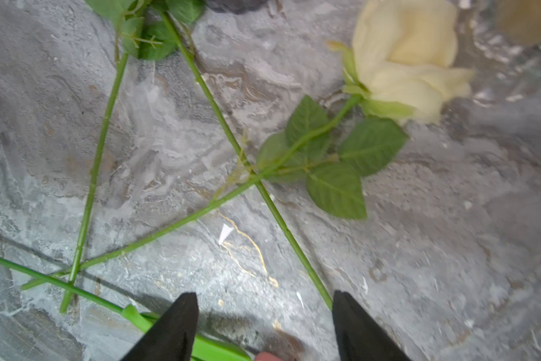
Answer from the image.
How much reach is still needed along the approach axis to get level with the green stem at pixel (125, 56)?
Answer: 16.6cm
So is the cream bloom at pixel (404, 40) left of the fingers, or right of them?
Answer: right
Test item: indicate whether the green stem at pixel (125, 56) is located left or right of the gripper.
Answer: left
Determine the axial distance between the fingertips and the cream bloom.
Answer: 9.0cm
